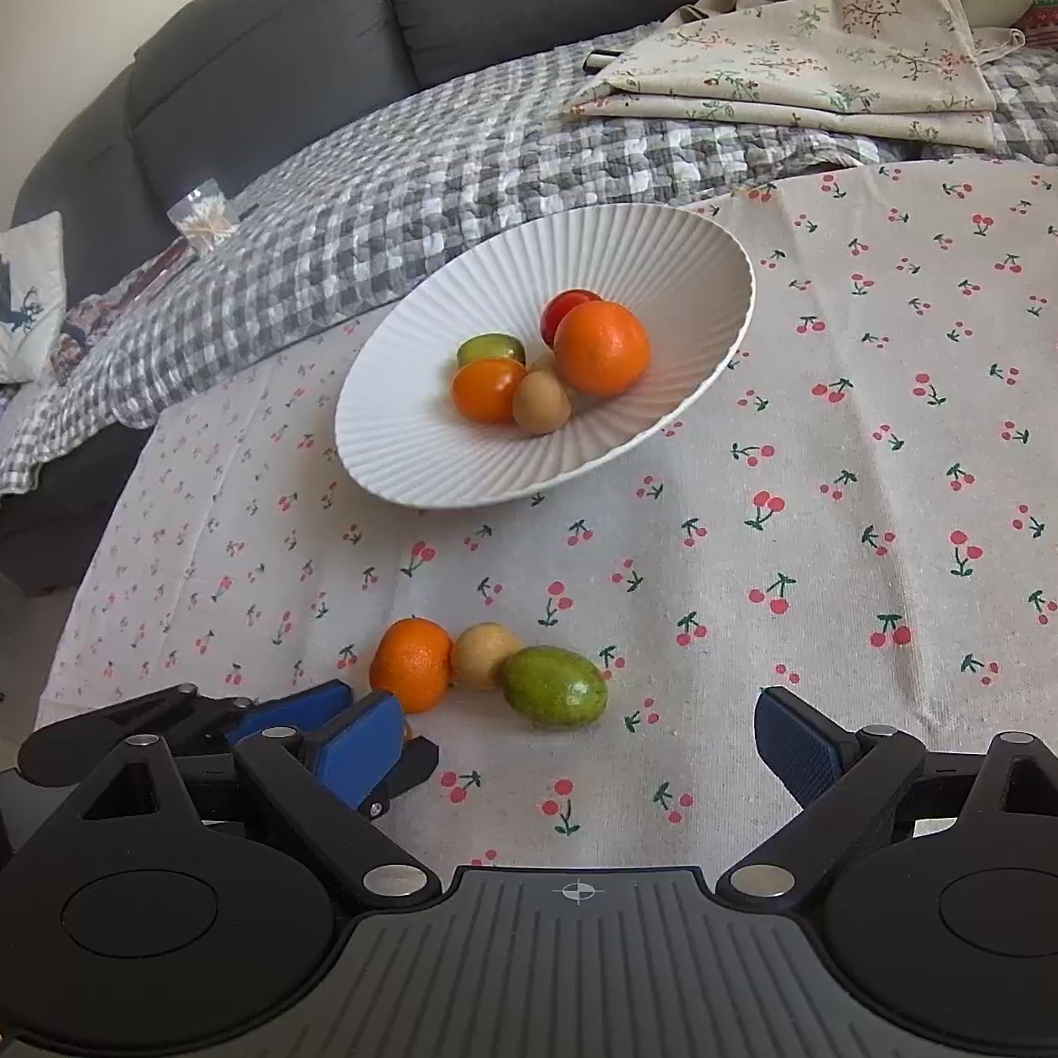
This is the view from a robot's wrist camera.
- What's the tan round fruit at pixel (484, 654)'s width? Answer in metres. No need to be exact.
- 0.02 m
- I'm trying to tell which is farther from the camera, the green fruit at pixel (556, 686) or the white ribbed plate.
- The white ribbed plate
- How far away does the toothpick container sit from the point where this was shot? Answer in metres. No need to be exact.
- 0.56 m
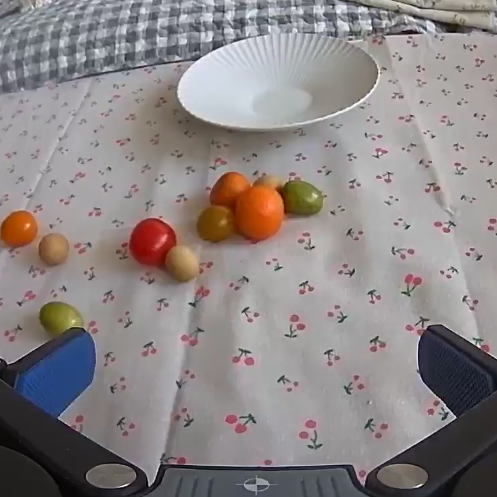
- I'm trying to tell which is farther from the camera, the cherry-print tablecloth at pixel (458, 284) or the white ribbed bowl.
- The white ribbed bowl
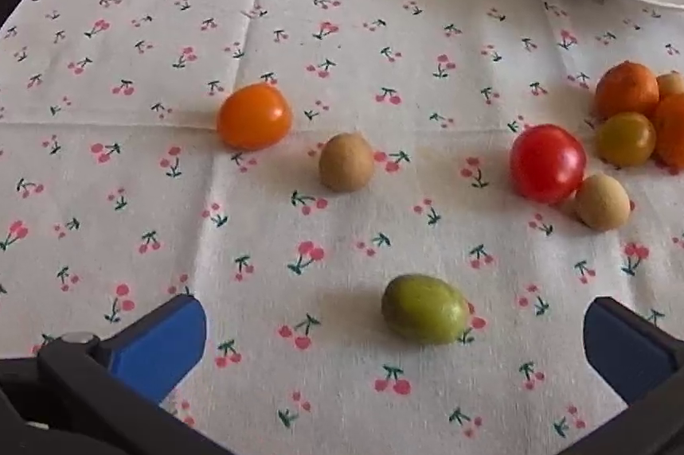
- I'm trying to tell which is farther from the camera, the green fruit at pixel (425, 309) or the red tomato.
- The red tomato
